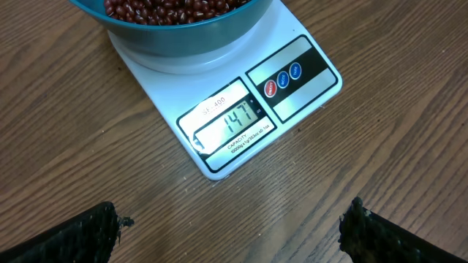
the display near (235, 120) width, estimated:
2.1 centimeters.
